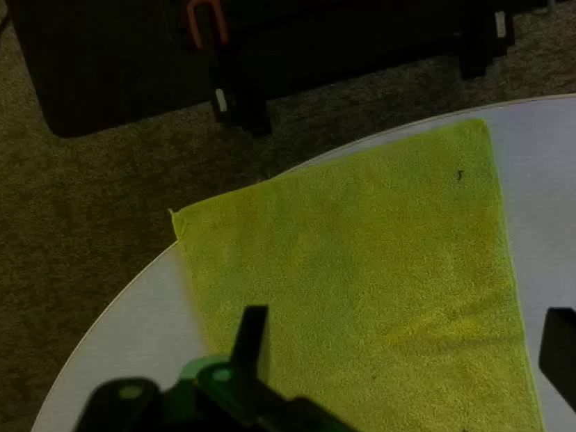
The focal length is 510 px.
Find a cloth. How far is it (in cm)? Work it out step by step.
Position in the image: (360, 242)
Edge pixels: (206, 339), (514, 277)
Apparent size = sqrt((514 - 206)^2 + (339 - 277)^2) = 314 px
Physical size ≈ 32.0 cm
Depth = focal length * physical size / apparent size = 510 * 32.0 / 314 = 52.0 cm
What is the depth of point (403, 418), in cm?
54.1
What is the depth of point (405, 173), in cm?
47.8
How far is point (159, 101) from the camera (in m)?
0.491
